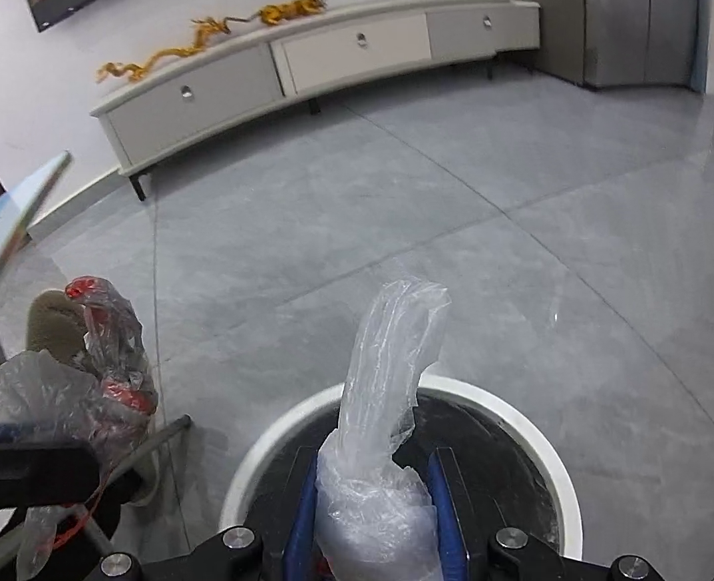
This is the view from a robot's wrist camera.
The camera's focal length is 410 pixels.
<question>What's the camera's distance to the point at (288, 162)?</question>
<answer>Approximately 48.5in</answer>
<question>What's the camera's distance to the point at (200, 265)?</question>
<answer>Approximately 36.8in</answer>
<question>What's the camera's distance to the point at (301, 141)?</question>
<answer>Approximately 52.5in</answer>
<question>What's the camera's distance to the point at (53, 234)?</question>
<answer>Approximately 56.5in</answer>
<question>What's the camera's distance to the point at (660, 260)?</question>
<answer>Approximately 26.9in</answer>
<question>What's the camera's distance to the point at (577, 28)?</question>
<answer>Approximately 50.3in</answer>
